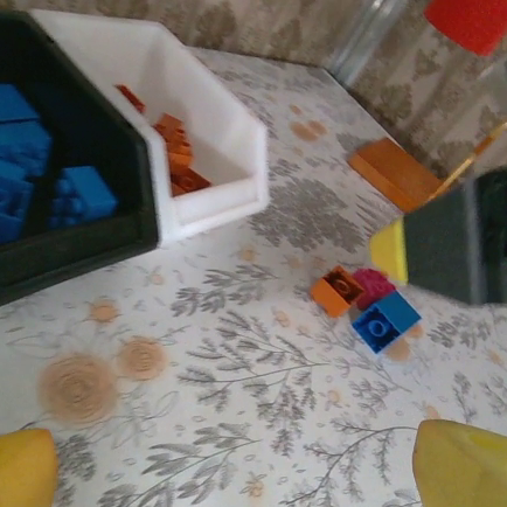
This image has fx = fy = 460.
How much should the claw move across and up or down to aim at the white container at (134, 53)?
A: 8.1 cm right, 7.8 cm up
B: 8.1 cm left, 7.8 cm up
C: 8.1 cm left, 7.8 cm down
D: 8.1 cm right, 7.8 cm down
B
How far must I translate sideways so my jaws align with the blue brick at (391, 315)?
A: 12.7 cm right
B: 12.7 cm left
A
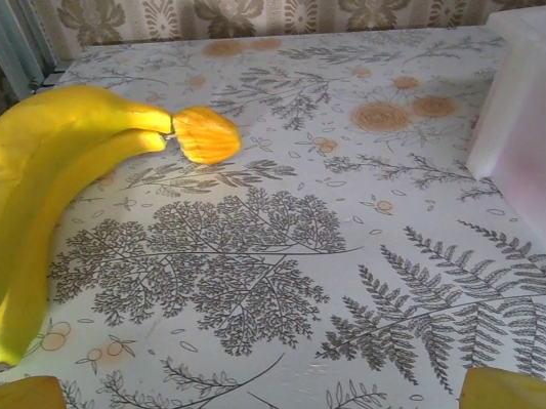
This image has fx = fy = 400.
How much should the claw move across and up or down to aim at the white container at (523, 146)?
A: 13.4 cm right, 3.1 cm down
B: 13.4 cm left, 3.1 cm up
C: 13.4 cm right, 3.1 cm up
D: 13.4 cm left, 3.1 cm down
C
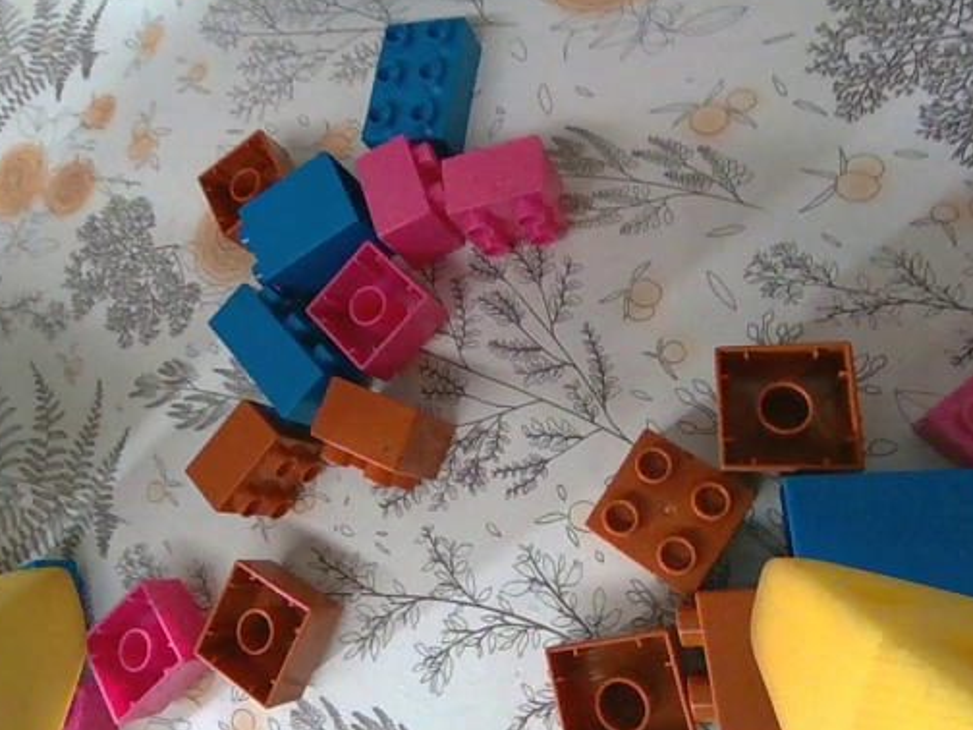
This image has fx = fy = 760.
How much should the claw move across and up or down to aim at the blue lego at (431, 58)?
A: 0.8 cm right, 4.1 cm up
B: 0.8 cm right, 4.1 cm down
A
